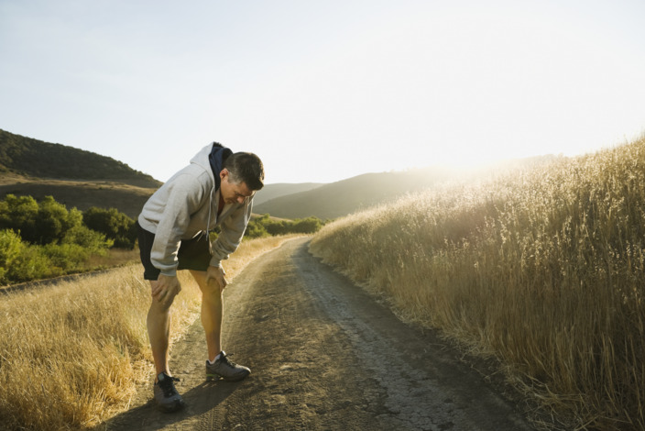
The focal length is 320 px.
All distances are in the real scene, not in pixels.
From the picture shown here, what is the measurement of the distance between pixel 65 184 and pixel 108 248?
43873 mm

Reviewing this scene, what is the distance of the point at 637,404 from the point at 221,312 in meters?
3.21

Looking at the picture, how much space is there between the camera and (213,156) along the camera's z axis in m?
2.76

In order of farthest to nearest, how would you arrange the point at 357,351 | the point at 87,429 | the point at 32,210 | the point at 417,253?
1. the point at 32,210
2. the point at 417,253
3. the point at 357,351
4. the point at 87,429

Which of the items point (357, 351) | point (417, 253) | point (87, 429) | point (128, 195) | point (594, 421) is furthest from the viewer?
point (128, 195)

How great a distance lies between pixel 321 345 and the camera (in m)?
3.76

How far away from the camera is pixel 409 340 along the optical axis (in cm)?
371

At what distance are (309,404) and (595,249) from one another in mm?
2981

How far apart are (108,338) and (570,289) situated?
4719mm

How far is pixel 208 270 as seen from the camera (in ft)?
10.5

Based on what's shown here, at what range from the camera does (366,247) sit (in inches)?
351

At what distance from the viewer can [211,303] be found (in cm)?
323

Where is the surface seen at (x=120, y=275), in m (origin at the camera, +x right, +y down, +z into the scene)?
(-5.42, 1.61, 8.64)

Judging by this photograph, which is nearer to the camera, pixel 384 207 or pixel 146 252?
pixel 146 252

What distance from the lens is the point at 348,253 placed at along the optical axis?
10.4 metres

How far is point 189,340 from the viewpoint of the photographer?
4430 mm

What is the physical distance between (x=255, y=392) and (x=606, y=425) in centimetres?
249

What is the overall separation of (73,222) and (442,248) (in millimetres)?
30133

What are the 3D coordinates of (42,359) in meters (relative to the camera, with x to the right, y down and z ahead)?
(-2.75, 1.42, 3.17)

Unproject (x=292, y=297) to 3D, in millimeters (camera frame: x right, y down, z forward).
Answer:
(-595, 1639, 6434)

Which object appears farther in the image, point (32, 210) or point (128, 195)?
point (128, 195)

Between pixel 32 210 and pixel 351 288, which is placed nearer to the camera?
pixel 351 288

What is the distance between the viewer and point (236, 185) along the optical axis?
261 centimetres
